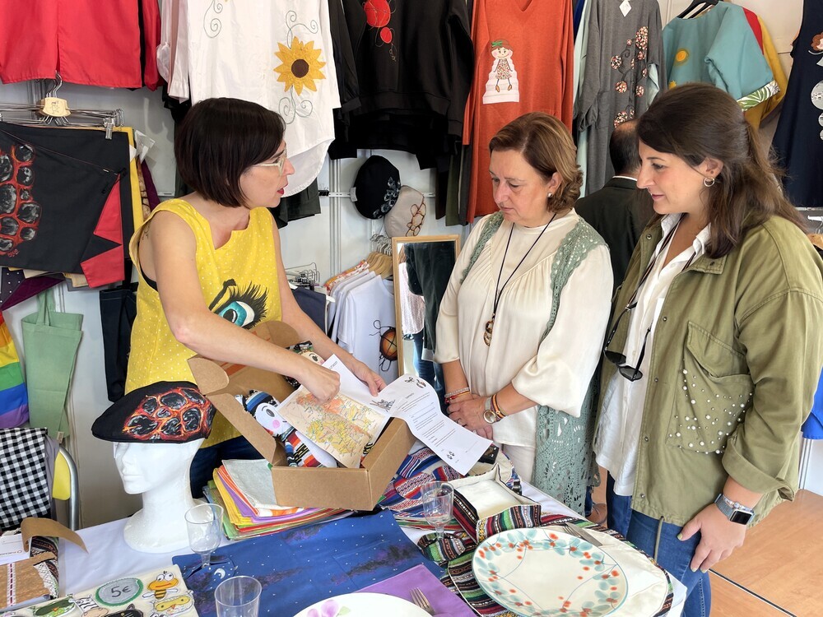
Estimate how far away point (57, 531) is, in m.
1.157
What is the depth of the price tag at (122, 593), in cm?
102.5
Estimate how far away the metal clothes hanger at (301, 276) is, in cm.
295.3
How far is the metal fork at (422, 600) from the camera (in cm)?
102.7
